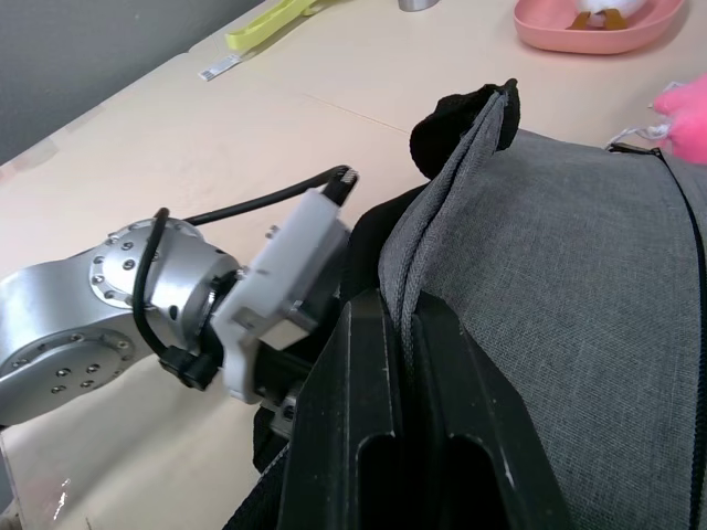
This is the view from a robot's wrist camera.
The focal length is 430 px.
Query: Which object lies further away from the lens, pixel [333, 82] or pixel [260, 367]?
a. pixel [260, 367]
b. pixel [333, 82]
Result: b
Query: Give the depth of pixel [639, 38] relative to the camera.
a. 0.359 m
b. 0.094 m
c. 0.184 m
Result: a
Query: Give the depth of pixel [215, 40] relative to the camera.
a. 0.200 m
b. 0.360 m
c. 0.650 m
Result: c
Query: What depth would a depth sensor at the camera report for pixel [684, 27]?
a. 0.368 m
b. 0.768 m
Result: a
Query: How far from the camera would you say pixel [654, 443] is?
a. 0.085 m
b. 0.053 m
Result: a
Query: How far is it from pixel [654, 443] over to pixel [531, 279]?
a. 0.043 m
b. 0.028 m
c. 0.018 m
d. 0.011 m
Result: a
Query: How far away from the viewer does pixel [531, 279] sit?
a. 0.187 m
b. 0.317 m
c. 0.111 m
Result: c
